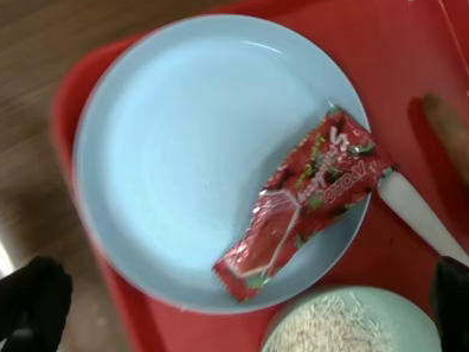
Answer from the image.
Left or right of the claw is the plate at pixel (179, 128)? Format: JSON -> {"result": "left"}
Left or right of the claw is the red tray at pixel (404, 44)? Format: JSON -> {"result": "right"}
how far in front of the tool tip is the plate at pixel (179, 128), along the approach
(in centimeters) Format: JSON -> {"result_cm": 16.5}
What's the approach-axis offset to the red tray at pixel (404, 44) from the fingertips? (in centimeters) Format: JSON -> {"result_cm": 21.5}
